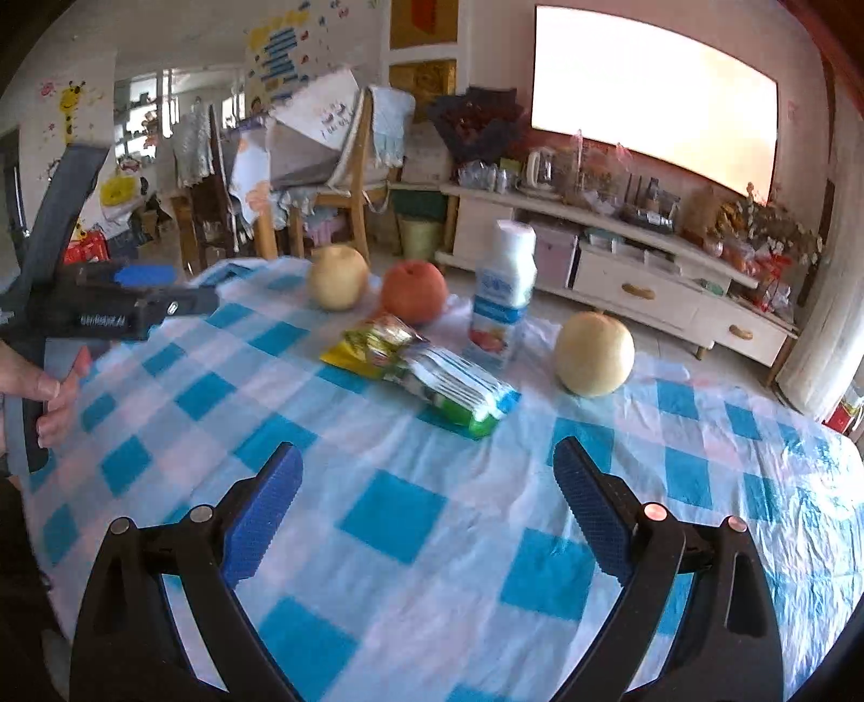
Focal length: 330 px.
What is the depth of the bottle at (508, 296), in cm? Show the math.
Physical size ≈ 5.0 cm
Endpoints: (476, 288), (529, 302)
Size in pixels = sqrt((529 - 476)^2 + (302 - 288)^2) = 55 px
Distance = focal length * physical size / size in pixels = 330 * 5.0 / 55 = 30.0 cm
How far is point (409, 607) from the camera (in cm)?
14.8
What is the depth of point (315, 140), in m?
1.078
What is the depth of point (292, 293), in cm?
44.6
